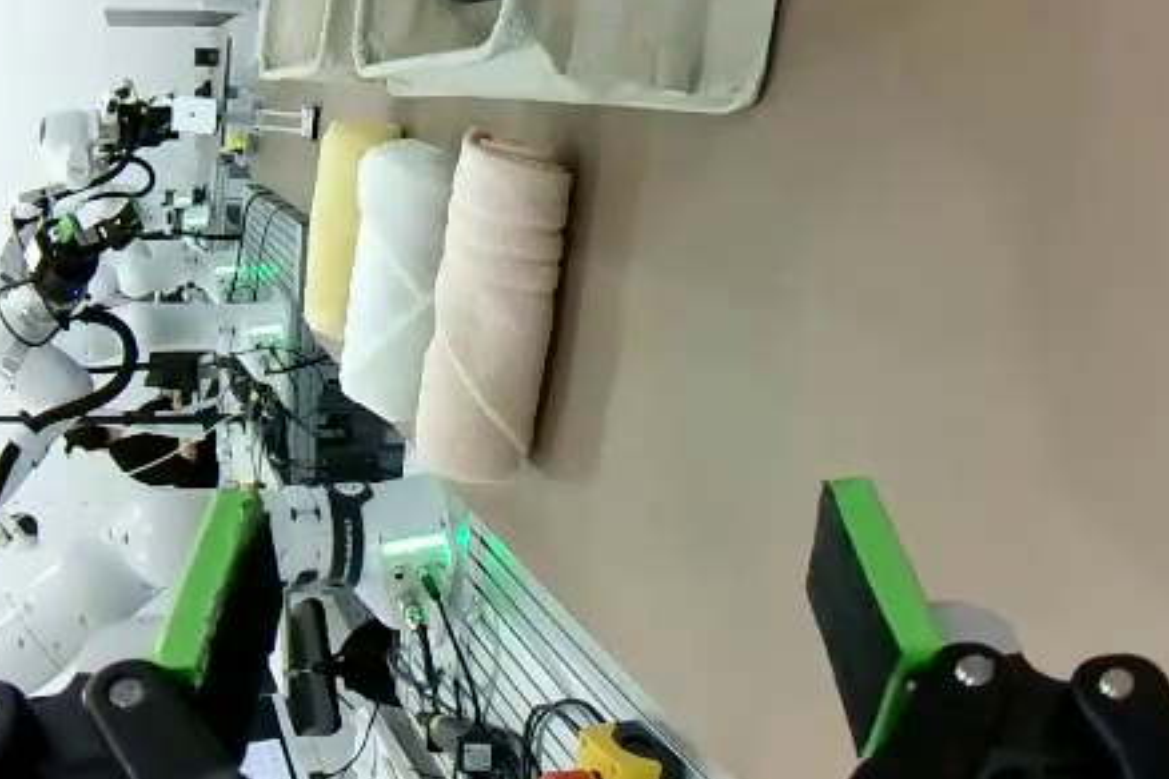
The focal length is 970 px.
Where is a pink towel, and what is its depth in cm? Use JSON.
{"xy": [484, 366], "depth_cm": 57.2}
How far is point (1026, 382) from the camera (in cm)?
29.5
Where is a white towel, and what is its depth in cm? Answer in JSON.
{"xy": [401, 177], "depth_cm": 70.2}
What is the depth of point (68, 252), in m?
1.091
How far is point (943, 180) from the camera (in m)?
0.330
